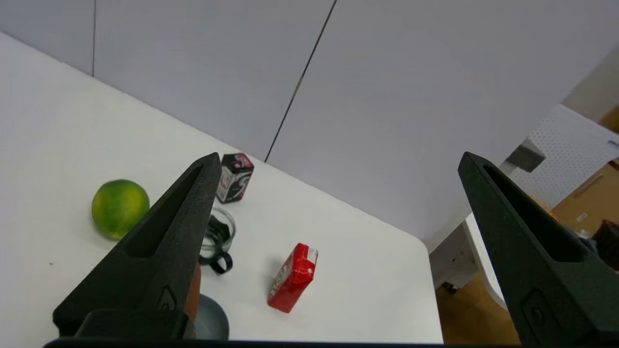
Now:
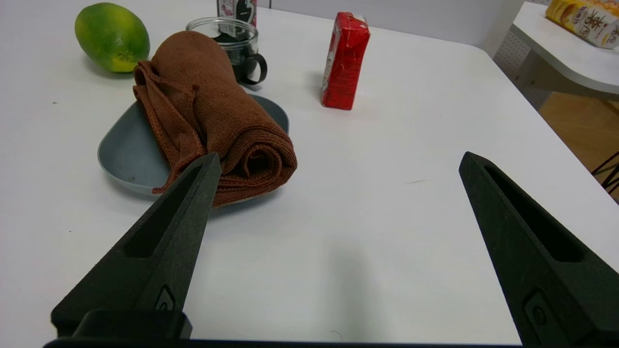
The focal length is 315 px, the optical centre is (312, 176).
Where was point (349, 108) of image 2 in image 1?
[287, 312]
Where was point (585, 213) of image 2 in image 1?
out of view
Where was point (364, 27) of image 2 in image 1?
[311, 271]
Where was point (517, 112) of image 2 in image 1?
[426, 334]
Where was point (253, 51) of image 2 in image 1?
[226, 248]
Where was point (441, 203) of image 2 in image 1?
out of view
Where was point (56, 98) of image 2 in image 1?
[53, 259]
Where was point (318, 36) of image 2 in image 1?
[293, 207]
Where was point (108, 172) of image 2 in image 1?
out of view
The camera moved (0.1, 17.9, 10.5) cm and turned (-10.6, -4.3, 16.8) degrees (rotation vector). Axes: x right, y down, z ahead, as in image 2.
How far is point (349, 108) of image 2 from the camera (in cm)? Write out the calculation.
Same point in image 1: (287, 312)
Lens distortion: small
Without the rotation = (287, 312) rotated by (10.6, 4.3, -16.8) degrees = (341, 246)
Disparity in y = 246 - 108 = 138 px
Pixels from centre = 246 - 176 = 70 px
Depth = (focal length * move down - pixels from centre * move ahead) / disparity = (315 * 17.9 - 70 * 10.5) / 138 = (5638.5 - 735) / 138 = 4903.5 / 138 = 35.5 cm
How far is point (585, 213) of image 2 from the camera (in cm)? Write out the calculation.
Same point in image 1: out of view, so can't triangulate
Depth by eye: about 28.7 cm
